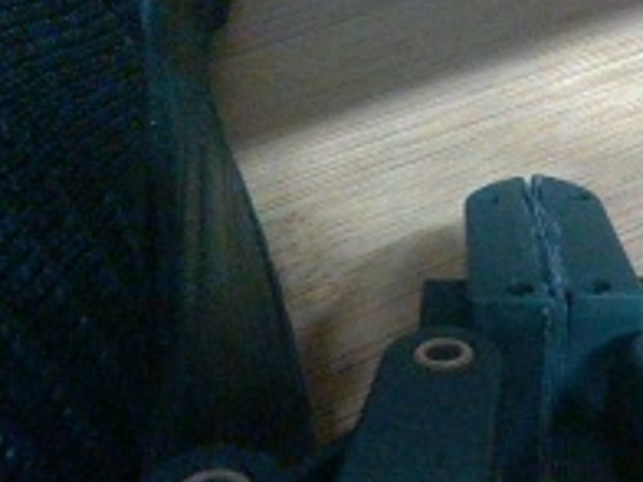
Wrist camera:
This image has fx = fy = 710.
Need to know the nearer one: the surface at [224, 290] or the surface at [414, 404].
=> the surface at [414, 404]
i need the depth for the surface at [300, 195]
(in m)
=> 0.127 meters
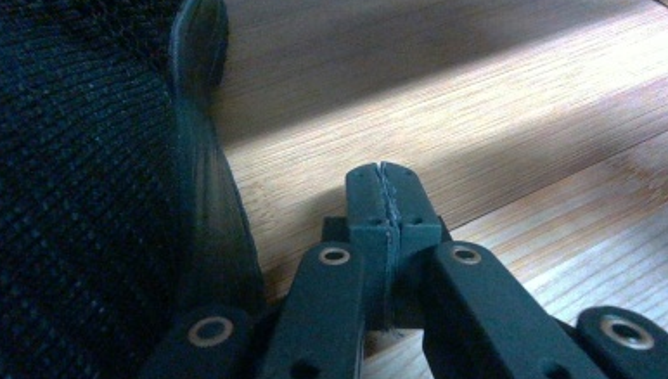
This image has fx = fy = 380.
Need to know the nearer one: the surface at [461, 44] or the surface at [641, 198].
=> the surface at [641, 198]
i need the depth for the surface at [480, 282]
(in m)
=> 0.062 meters
